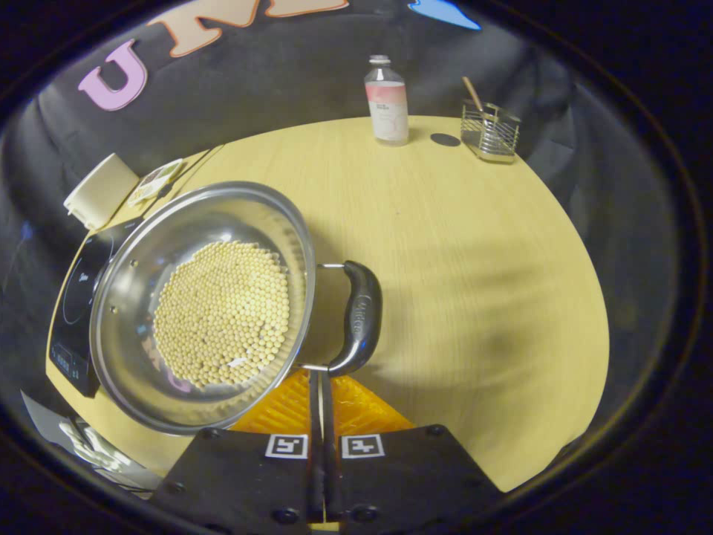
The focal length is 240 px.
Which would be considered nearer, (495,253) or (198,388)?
(198,388)

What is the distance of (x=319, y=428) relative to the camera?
0.075 meters

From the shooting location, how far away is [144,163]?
16.83 inches

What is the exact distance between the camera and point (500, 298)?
8.13 inches

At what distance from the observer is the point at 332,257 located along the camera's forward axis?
0.823 ft

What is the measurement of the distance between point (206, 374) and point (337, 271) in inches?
7.12

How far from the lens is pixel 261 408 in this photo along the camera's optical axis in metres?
0.085

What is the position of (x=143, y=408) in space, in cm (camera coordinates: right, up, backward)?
(-18.8, -15.0, -11.3)

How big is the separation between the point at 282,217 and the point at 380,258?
109mm

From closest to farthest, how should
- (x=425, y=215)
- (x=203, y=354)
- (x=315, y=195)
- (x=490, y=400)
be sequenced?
(x=490, y=400) → (x=203, y=354) → (x=425, y=215) → (x=315, y=195)

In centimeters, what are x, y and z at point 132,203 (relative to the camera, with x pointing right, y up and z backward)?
(-53.6, 18.9, -37.0)

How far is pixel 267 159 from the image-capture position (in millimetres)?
389

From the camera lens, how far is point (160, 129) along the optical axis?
35.8cm

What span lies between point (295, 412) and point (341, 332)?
0.120m

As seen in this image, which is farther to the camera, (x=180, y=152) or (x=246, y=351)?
(x=180, y=152)

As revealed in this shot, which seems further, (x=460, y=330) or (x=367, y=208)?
(x=367, y=208)

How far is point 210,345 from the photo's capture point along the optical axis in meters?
0.196

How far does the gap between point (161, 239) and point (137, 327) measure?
0.134 meters

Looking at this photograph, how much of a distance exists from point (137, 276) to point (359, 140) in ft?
1.459

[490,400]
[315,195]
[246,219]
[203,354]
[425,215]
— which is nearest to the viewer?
[490,400]

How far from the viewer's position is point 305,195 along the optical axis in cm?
31.3

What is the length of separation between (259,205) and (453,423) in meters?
0.288

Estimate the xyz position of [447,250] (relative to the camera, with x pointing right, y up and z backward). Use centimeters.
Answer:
(9.8, 2.1, -24.2)
